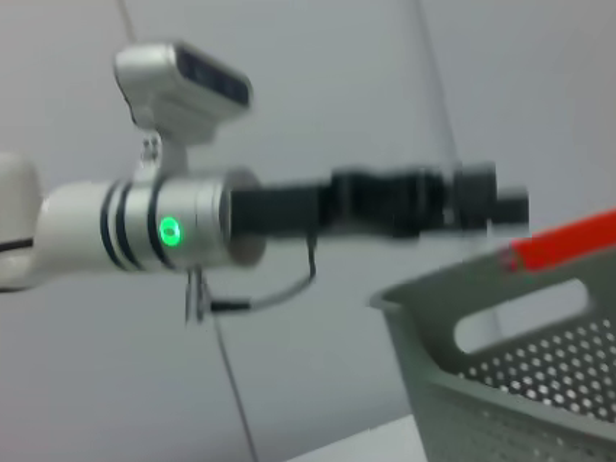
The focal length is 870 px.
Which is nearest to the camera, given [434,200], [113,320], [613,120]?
[434,200]

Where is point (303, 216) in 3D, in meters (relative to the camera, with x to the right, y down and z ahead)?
(-0.003, -0.009, 0.562)

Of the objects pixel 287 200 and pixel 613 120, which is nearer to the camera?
pixel 287 200

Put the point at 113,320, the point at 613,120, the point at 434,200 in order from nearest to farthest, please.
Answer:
the point at 434,200
the point at 613,120
the point at 113,320

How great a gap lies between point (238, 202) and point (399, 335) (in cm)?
13.9

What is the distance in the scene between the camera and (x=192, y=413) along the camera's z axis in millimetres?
960

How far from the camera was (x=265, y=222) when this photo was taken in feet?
1.880

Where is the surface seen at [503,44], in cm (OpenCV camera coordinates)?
(18.8, -18.0, 86.3)

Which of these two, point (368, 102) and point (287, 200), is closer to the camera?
point (287, 200)

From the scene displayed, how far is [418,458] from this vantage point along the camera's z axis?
808mm

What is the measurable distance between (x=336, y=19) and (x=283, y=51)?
0.219ft

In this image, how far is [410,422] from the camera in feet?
2.982

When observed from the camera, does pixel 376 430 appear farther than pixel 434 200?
Yes

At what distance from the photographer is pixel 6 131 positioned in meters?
0.907

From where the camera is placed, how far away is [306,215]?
56.1cm

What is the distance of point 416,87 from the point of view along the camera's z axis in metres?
0.966

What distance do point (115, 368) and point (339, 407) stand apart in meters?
0.253

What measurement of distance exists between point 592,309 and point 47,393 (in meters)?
0.577

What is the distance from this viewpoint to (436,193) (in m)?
0.549

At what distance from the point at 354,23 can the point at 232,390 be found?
0.421m

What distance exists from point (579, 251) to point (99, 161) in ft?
1.667

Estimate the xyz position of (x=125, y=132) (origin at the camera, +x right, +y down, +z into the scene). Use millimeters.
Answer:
(-192, -104, 926)

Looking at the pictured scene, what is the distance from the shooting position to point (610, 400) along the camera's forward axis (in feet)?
2.126
